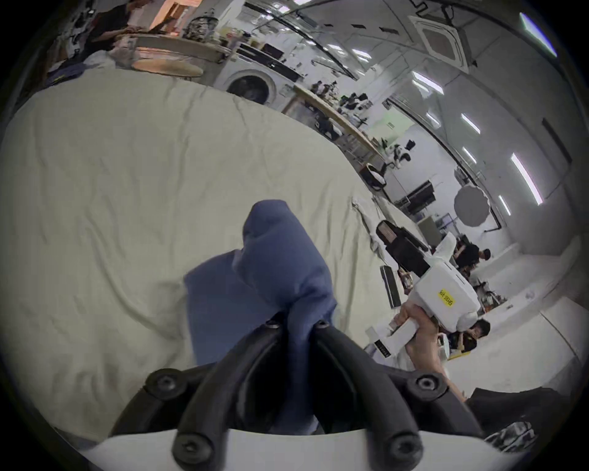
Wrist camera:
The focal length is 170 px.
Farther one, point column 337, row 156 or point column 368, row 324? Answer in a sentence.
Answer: Point column 337, row 156 is further away.
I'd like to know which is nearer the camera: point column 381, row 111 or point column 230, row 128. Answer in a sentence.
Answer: That's point column 230, row 128.
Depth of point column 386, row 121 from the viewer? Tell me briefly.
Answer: Estimated at 162.7 inches.
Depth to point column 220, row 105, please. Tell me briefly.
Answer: Looks like 20.0 inches.
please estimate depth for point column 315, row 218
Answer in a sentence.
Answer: That's 19.1 inches.
